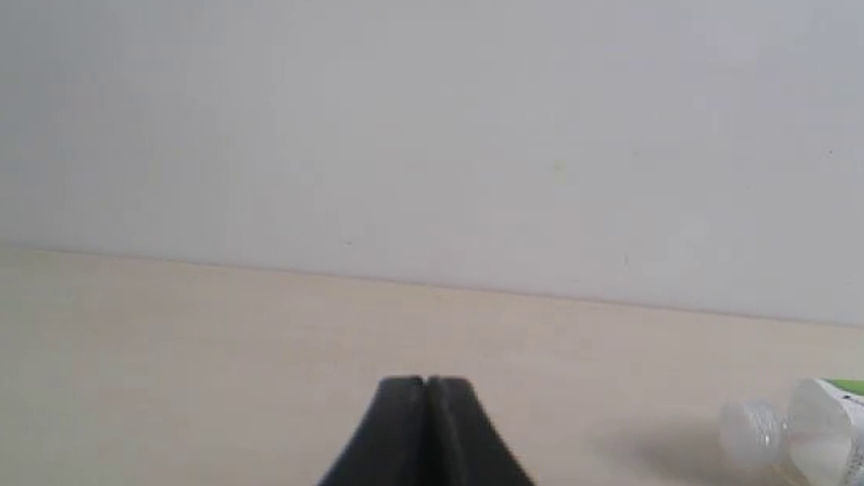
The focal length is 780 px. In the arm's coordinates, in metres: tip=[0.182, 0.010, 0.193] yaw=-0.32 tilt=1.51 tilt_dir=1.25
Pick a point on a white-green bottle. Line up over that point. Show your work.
White-green bottle: pixel (844, 426)
Spot straight below the gripper: below the picture
Offset right in the picture ~ 0.272 m
Offset up in the picture ~ 0.287 m
Picture right, in the arm's axes = (cos(yaw), sin(yaw)) = (cos(-0.32), sin(-0.32)) = (0.949, -0.315)
Picture up, in the arm's axes = (-sin(yaw), cos(yaw)) = (0.315, 0.949)
Move = offset right * picture right + offset up * picture up = 0.272 * (0.949, -0.315) + 0.287 * (0.315, 0.949) = (0.349, 0.187) m
New position = tip + move = (0.182, 0.010) + (0.349, 0.187) = (0.531, 0.197) m
Distance to move = sqrt(0.349**2 + 0.187**2) = 0.396 m
Lined up before the move (within 0.02 m)? 0.396 >= 0.02, so no
